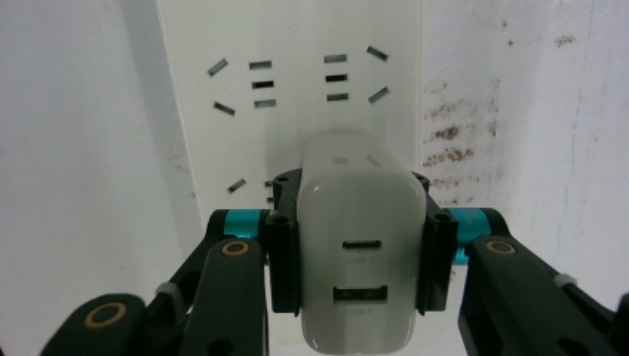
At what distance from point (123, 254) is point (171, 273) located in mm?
25

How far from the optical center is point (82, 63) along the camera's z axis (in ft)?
0.434

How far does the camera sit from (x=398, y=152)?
11.9 cm

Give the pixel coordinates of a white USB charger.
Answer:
(359, 260)

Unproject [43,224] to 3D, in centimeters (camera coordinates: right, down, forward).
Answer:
(-13.0, 2.3, 15.3)

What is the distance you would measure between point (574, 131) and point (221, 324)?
0.566ft

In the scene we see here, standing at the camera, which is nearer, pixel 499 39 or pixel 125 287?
pixel 499 39

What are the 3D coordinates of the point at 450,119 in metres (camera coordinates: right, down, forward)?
(0.061, -0.026, 0.144)

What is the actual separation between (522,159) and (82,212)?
8.27 inches

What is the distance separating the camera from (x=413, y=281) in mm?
81

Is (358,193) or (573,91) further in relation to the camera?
(573,91)

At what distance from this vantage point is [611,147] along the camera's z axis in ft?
0.496

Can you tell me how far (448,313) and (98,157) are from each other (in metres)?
0.193

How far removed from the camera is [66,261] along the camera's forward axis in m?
0.159

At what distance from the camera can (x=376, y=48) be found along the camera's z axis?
0.354 ft

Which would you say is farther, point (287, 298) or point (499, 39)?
point (499, 39)

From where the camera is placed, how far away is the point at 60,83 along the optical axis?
135mm

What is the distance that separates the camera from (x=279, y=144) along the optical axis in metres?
0.116
